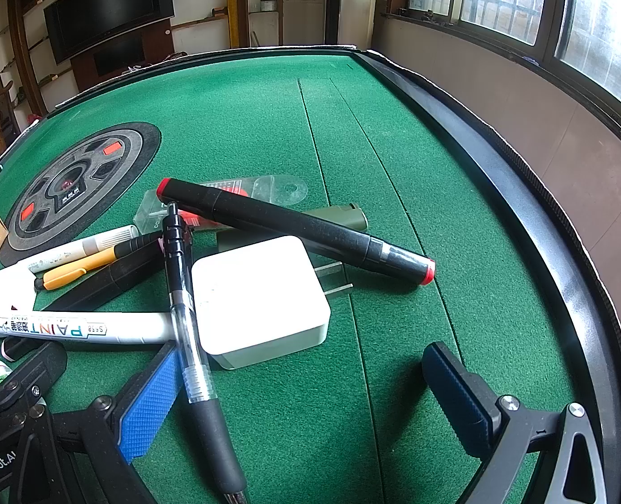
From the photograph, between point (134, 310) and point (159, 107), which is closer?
point (134, 310)

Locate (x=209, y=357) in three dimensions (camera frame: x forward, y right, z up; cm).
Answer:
(10.7, -4.4, -4.6)

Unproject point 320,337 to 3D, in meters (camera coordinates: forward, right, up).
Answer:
(0.105, 0.004, -0.034)

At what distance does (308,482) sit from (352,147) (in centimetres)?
22.4

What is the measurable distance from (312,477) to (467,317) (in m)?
0.10

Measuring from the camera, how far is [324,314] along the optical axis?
97 mm

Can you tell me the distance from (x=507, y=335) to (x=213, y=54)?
67.8 centimetres

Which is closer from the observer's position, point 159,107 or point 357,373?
point 357,373

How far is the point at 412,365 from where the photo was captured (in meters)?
0.11

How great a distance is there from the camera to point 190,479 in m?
0.07

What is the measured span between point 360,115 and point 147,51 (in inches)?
96.28

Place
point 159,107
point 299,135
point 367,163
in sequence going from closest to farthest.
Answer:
point 367,163
point 299,135
point 159,107

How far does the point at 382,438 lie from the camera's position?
0.289 feet

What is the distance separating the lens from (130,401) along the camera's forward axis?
6.1cm

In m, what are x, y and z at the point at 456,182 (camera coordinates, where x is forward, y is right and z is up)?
(0.192, 0.115, 0.055)

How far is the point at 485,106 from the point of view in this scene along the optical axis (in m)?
0.82

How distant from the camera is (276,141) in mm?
219

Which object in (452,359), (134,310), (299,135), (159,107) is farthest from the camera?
(159,107)

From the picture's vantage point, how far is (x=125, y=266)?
122 mm

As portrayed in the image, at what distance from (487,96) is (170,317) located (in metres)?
1.22

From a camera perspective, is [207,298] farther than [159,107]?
No

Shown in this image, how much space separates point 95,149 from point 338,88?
0.31 m

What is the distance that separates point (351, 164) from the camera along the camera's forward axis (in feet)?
0.65
